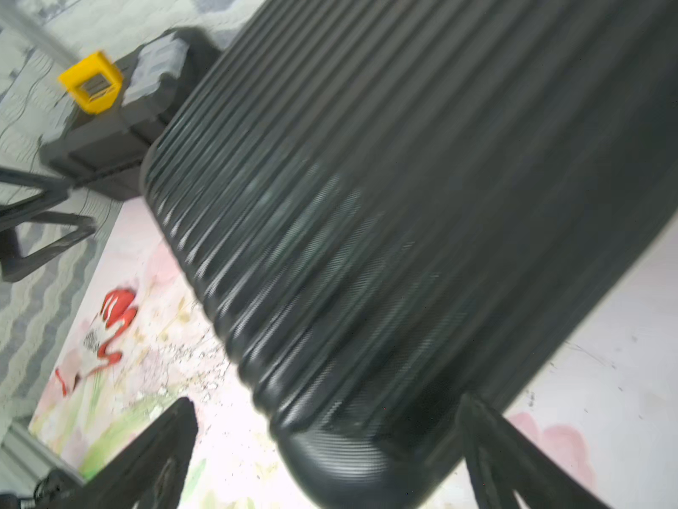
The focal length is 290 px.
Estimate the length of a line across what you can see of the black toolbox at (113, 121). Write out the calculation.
Actual span ≈ 35.6 cm
Endpoints: (78, 184), (165, 32)
Apparent span = sqrt((165 - 78)^2 + (184 - 32)^2) = 175 px
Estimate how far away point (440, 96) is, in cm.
17.1
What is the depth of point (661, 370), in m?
0.254
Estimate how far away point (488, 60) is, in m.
0.165
